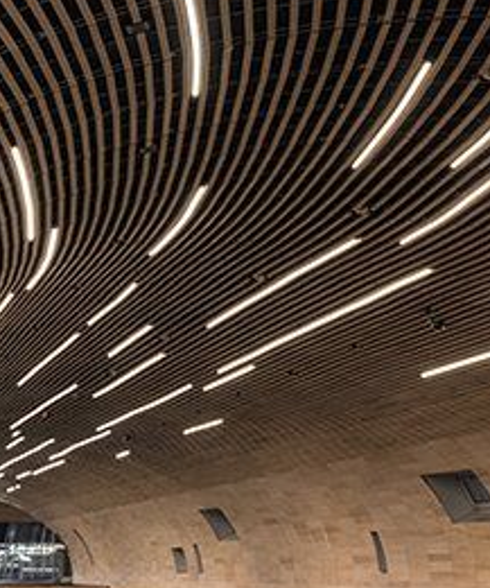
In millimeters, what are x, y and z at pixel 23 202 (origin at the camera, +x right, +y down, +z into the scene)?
(-2149, -888, 13800)

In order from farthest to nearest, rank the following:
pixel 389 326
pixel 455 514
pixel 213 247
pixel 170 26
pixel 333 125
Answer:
pixel 455 514
pixel 389 326
pixel 213 247
pixel 333 125
pixel 170 26

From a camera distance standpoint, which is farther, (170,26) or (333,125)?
(333,125)

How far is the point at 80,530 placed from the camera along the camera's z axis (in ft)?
200

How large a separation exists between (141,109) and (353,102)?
5.88 ft

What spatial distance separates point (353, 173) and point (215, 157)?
156 cm

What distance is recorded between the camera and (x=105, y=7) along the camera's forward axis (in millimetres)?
9456

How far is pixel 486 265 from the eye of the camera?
58.6 ft

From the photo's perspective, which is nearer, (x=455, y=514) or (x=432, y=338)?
(x=432, y=338)

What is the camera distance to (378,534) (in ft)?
106

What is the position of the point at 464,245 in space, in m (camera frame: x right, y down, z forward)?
(2.59, -0.58, 17.03)

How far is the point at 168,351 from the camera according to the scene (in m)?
24.9

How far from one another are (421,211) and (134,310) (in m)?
6.83

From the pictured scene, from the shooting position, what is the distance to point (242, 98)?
38.6 ft

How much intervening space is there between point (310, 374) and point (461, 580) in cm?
638

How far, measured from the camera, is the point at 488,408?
24818 mm

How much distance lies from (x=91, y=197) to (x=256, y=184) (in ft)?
5.56

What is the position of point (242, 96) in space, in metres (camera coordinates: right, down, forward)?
(-0.02, -1.62, 11.69)

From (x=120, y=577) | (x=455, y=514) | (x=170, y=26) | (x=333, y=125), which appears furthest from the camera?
(x=120, y=577)

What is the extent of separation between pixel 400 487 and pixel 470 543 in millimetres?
2042

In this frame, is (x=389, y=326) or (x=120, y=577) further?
(x=120, y=577)

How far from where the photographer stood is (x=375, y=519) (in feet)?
105

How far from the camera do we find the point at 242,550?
4128 centimetres
